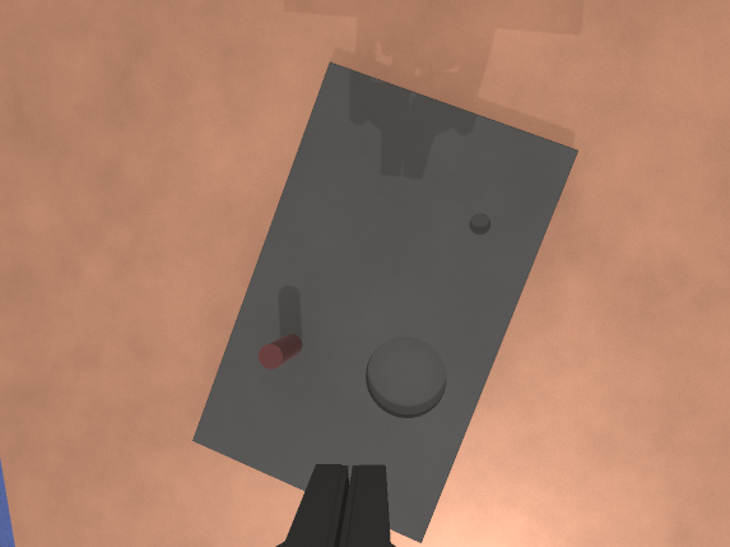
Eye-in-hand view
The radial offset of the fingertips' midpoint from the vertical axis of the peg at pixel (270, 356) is 5 centimetres.
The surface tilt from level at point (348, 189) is 0 degrees.
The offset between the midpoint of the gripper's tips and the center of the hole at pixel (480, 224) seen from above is 8 centimetres.
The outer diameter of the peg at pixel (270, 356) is 1 centimetre.
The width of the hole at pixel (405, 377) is 4 centimetres.
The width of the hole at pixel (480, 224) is 1 centimetre.
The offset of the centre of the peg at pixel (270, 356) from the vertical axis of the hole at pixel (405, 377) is 6 centimetres.
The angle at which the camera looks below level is 78 degrees.
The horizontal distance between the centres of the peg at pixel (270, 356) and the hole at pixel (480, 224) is 10 centimetres.
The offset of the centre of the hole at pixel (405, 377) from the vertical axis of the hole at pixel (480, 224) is 8 centimetres.
